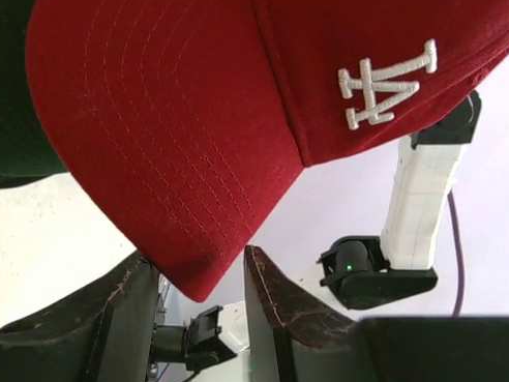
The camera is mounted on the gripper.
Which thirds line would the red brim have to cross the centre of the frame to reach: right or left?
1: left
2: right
2: right
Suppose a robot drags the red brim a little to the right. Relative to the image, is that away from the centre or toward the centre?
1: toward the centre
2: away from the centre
1: toward the centre
